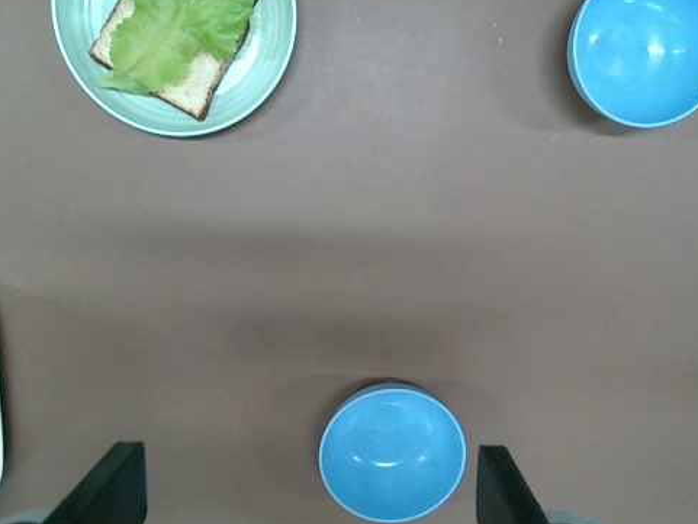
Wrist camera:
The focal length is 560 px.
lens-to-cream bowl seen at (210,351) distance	no cream bowl visible
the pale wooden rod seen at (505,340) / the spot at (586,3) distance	not in frame
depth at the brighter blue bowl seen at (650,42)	491 mm
